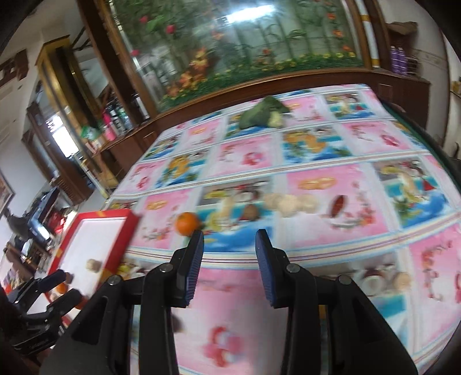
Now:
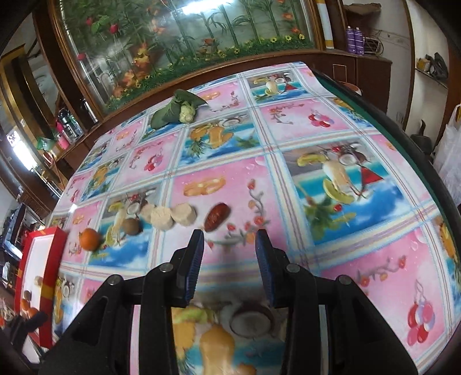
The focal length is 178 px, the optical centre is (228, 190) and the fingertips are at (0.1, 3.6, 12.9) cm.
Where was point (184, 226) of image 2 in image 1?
[309, 214]
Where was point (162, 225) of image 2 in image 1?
[287, 212]
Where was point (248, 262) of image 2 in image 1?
[366, 240]
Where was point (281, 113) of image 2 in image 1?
[359, 130]
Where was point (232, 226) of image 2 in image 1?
[349, 214]
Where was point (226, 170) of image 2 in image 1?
[332, 172]
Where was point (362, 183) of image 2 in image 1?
[423, 190]
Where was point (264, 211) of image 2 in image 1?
[369, 204]
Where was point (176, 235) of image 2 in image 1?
[302, 221]
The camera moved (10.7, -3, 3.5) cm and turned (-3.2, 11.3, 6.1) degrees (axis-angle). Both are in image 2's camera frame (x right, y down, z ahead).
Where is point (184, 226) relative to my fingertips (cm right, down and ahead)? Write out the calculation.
In image 1: (309, 214)
Lens distortion: too large to triangulate
Depth by eye ~ 18.5 cm
Right of the camera ~ -4.7 cm
Down from the camera ~ 3.9 cm
Offset = (right, down, depth) - fingertips = (-4.7, 3.9, 18.5) - (0.1, 3.6, 12.9) = (-4.8, 0.3, 5.6) cm
Would the fingertips close on that exact spot? no
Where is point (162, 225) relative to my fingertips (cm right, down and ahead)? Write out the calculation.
In image 1: (287, 212)
Lens distortion: too large to triangulate
Depth by eye ~ 18.0 cm
Right of the camera ~ -7.2 cm
Down from the camera ~ 3.8 cm
Offset = (right, down, depth) - fingertips = (-7.2, 3.8, 18.0) - (0.1, 3.6, 12.9) = (-7.3, 0.2, 5.1) cm
Would the fingertips close on that exact spot? no
